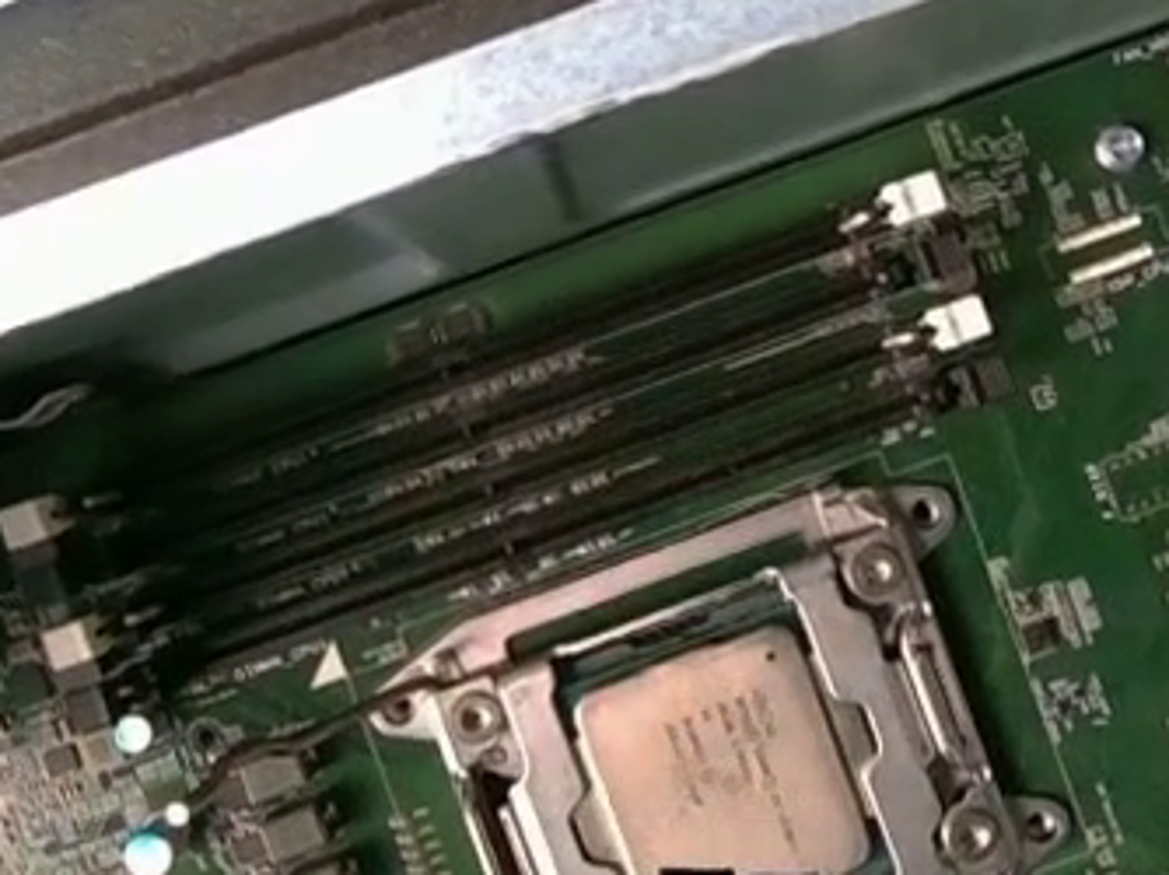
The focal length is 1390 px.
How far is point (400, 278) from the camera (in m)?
0.219
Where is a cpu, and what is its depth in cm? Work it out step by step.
Position in the image: (729, 757)
Edges: (603, 816), (835, 738)
Size in pixels = √((835 − 603)² + (816 − 738)²) = 245 px
Actual size ≈ 4.0 cm
Depth = focal length × actual size ÷ size in pixels = 1390 × 4.0 ÷ 245 = 22.7 cm
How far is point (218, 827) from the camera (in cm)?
23.0
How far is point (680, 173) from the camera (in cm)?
20.5
